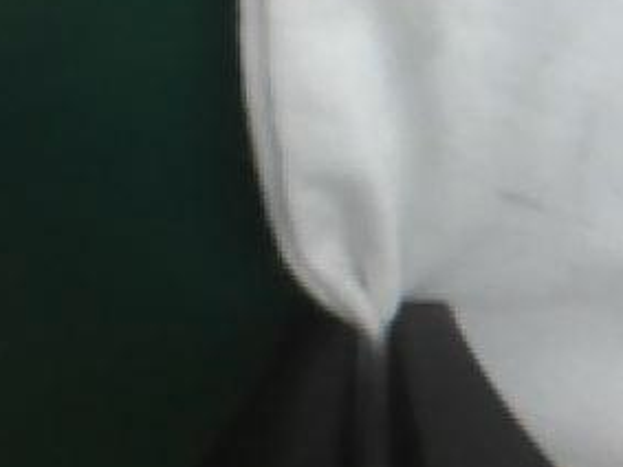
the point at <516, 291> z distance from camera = 11.5 centimetres
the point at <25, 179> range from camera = 10.5 centimetres
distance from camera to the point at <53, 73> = 10.0 centimetres
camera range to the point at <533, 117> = 10.4 centimetres
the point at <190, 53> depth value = 10.0 centimetres
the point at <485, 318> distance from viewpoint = 11.7 centimetres
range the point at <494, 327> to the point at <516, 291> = 0.5 centimetres
